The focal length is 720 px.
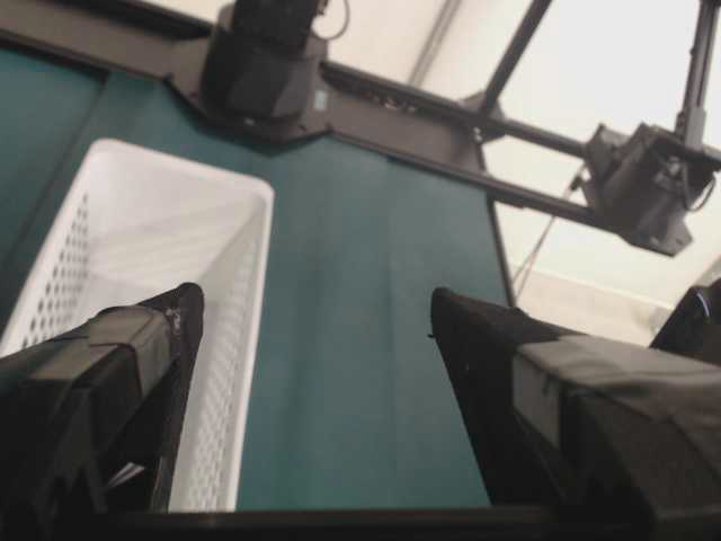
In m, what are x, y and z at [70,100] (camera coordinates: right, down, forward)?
(-0.282, -0.171, 0.733)

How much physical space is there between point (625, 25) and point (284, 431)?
3.936 ft

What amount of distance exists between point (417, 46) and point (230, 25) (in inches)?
30.17

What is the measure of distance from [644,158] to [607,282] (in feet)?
3.964

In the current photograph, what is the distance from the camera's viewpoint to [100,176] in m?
0.527

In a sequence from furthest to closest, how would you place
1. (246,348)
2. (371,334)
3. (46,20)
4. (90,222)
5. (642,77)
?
(642,77), (46,20), (371,334), (90,222), (246,348)

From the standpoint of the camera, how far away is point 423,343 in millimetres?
667

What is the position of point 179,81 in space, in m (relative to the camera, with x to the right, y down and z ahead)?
(-0.181, -0.203, 0.782)

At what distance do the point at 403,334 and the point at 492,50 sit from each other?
955 millimetres

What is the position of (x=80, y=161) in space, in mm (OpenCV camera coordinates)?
(-245, -98, 662)

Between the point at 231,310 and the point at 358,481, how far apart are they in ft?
0.536

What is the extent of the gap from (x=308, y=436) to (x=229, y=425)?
14.8 centimetres

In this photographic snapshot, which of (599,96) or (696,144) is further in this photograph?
(599,96)

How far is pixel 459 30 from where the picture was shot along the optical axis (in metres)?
1.423

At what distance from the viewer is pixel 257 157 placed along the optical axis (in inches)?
30.11

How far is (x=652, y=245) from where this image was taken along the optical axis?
2.943 ft

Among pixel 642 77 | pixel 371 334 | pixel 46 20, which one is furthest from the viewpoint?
pixel 642 77

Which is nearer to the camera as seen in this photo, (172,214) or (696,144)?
(172,214)

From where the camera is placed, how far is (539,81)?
1482mm

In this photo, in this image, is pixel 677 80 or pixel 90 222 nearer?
pixel 90 222

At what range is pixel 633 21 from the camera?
1392mm

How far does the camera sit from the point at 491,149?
110.2 cm

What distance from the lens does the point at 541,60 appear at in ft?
4.766
